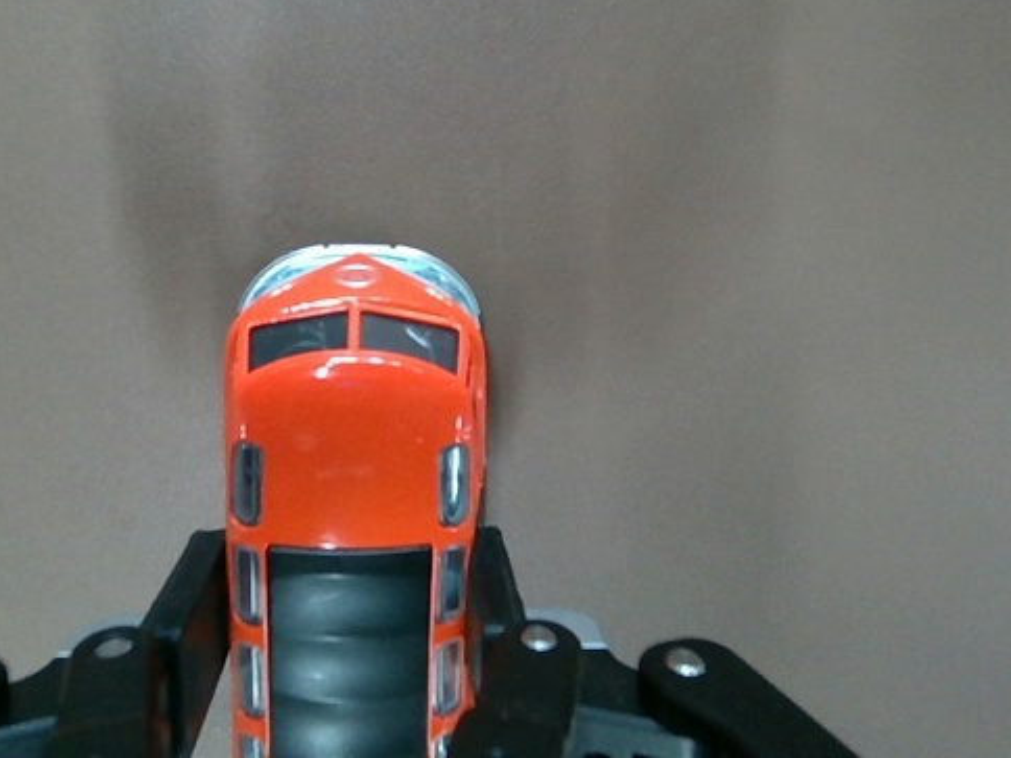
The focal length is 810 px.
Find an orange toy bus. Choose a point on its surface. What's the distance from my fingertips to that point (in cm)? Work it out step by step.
Where the fingertips would meet: at (348, 571), depth ≈ 16.4 cm
Orange toy bus: at (354, 345), depth ≈ 13.3 cm
Forward = object depth - fingertip depth = 13.3 - 16.4 = -3.1 cm
Right of the fingertips ≈ 0.3 cm
Down from the fingertips ≈ -4.9 cm
Distance = √(forward² + right² + down²) = √((-3.1)² + 0.3² + (-4.9)²) = 5.8 cm
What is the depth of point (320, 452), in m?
0.131
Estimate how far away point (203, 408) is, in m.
0.175
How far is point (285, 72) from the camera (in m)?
0.163
